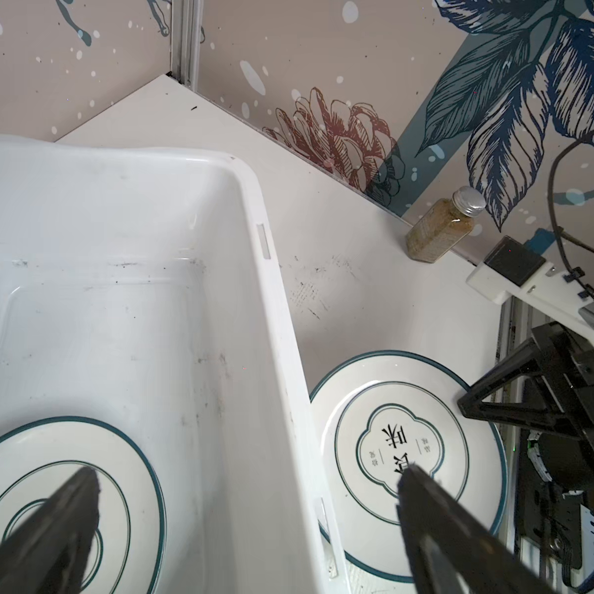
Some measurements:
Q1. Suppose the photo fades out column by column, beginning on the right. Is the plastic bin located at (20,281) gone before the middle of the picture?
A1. no

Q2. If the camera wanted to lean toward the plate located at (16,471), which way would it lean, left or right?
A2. left

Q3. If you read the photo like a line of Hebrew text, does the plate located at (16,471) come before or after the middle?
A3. after

